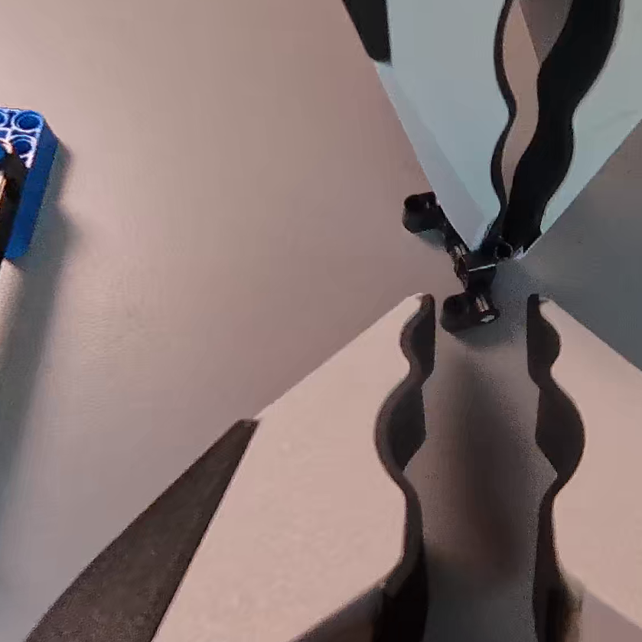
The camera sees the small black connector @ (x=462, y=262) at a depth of 6.4 in.
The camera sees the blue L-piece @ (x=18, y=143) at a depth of 7.4 in.
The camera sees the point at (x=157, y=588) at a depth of 3.0 in.
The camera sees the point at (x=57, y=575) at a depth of 5.8 in.
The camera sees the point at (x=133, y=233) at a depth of 7.1 in.
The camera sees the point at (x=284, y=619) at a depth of 2.7 in.
